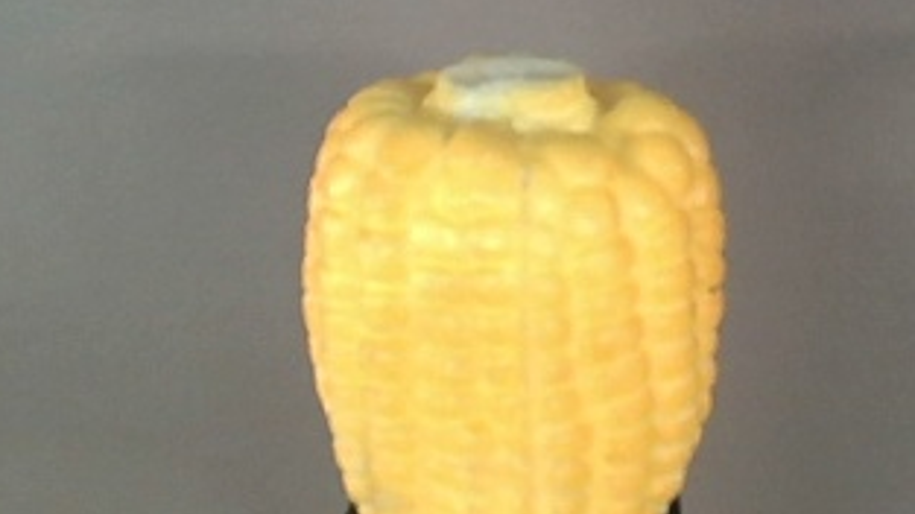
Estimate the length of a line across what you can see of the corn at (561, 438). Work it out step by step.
True size ≈ 4.0 cm
Opposite edges: (334, 438), (697, 438)
Size in the image = 697 - 334 = 363 px
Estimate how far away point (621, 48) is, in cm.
23.7
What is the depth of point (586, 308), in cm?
11.3
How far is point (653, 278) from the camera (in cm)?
11.7
